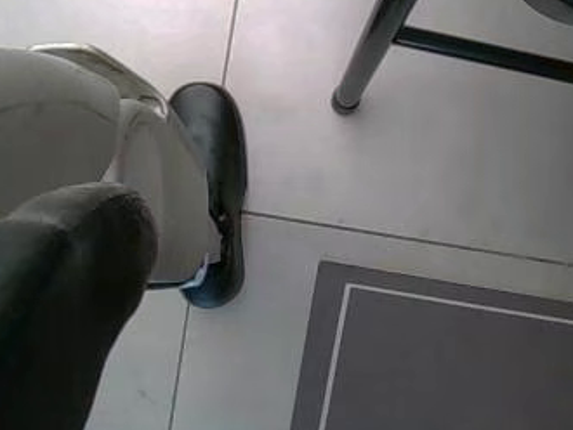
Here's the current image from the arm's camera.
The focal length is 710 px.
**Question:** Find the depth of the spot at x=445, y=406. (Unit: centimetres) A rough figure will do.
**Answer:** 66 cm.

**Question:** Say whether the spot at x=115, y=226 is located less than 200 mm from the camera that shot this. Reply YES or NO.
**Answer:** YES.

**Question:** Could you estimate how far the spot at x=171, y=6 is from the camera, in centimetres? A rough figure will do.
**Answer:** 61 cm.

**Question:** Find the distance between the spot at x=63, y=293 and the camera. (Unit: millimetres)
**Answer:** 76 mm.

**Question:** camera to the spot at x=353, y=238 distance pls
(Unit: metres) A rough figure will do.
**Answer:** 0.64 m.

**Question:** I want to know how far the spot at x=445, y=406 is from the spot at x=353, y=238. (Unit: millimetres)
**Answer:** 180 mm.

